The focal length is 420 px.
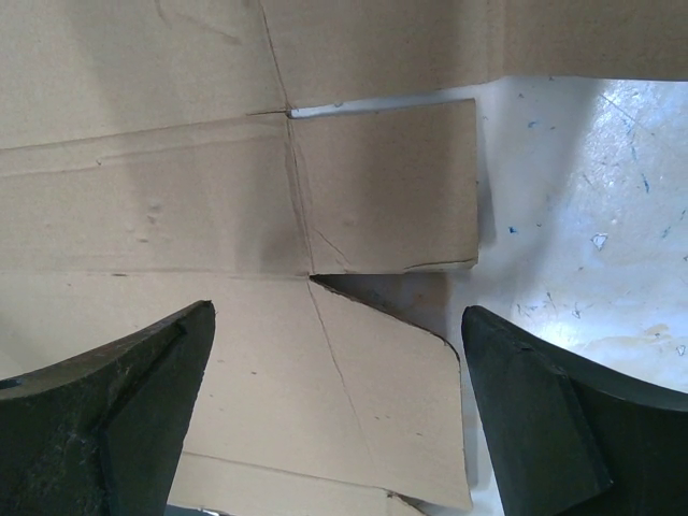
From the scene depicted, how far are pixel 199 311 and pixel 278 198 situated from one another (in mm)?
49

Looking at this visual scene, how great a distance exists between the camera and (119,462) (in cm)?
8.8

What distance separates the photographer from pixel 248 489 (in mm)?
308

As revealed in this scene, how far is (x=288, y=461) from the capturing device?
26.3cm

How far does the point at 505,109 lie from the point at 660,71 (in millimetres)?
36

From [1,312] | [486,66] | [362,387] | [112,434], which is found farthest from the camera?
[1,312]

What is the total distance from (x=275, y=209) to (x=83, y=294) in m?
0.133

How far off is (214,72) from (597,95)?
4.39 inches

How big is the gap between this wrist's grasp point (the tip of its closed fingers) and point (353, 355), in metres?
0.045

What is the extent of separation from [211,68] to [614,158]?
0.124 metres

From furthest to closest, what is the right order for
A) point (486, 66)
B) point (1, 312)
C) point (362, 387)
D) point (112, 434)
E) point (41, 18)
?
point (1, 312) > point (362, 387) > point (41, 18) > point (486, 66) > point (112, 434)

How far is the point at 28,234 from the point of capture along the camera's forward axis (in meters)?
0.208

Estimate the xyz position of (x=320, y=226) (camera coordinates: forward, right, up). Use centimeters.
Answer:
(15.5, -0.8, 1.3)

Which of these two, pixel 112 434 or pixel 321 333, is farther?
pixel 321 333

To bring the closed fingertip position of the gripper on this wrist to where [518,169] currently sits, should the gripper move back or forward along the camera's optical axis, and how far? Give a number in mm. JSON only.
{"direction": "back", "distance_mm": 23}

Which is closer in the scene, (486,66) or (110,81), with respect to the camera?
(486,66)

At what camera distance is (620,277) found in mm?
137

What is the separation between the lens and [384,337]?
0.578 feet

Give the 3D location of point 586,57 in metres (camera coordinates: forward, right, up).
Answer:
(0.105, 0.061, 0.051)

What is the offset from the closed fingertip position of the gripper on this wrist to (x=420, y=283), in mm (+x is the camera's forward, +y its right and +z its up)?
(12, 33, 12)

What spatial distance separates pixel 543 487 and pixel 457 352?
0.279 ft

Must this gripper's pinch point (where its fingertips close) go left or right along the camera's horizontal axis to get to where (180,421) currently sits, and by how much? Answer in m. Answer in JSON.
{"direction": "left", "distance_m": 0.044}

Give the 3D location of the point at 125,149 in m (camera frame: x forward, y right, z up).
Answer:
(0.161, -0.084, 0.043)

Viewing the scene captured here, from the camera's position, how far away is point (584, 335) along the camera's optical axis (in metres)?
0.155

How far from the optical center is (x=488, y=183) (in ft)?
0.429

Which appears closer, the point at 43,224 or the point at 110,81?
the point at 110,81

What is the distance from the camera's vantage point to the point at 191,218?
172 mm
